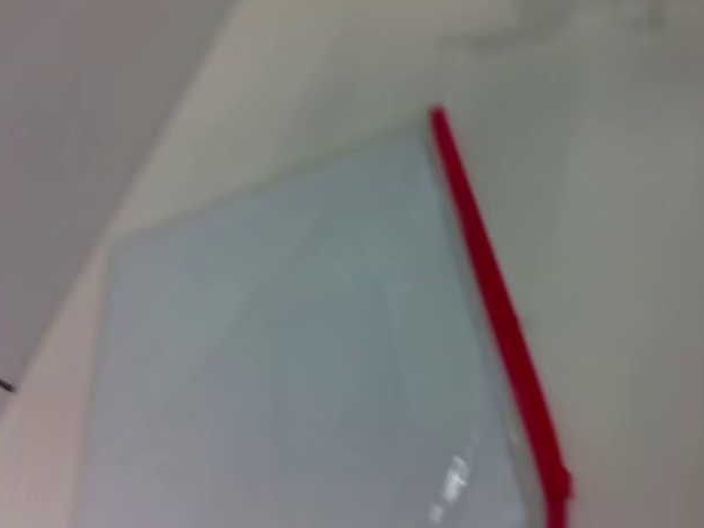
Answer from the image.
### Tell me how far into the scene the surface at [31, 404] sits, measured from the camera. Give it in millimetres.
467 mm or so.

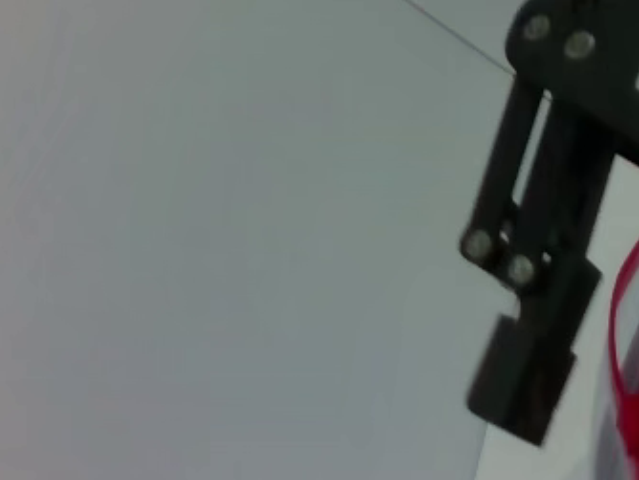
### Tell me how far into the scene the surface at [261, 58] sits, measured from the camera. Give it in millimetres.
634 mm or so.

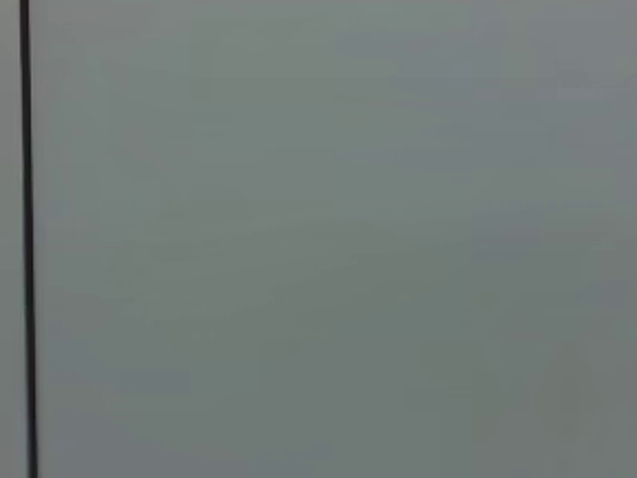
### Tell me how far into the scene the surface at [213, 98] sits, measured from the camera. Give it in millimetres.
455 mm or so.

